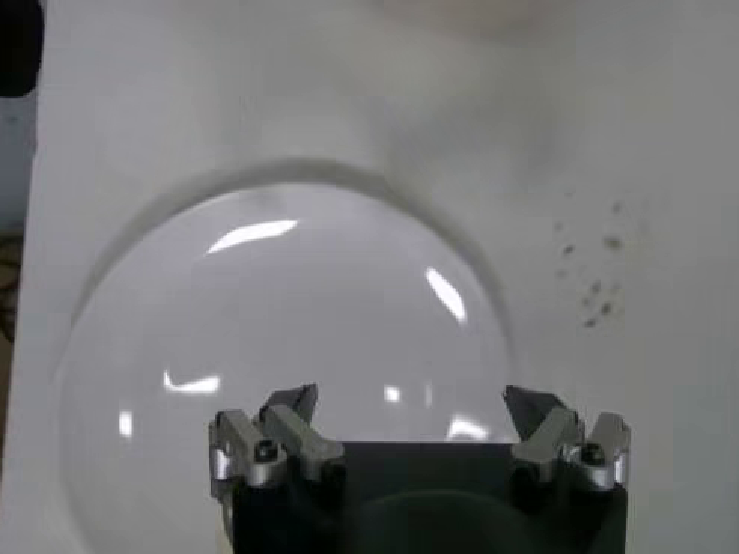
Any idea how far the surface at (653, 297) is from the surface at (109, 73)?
45.6 cm.
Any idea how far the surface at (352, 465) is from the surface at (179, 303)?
23.7 cm.
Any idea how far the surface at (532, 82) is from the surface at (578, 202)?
10.4 cm.
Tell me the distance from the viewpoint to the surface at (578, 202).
40.0 cm.
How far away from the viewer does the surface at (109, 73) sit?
34.9 cm.
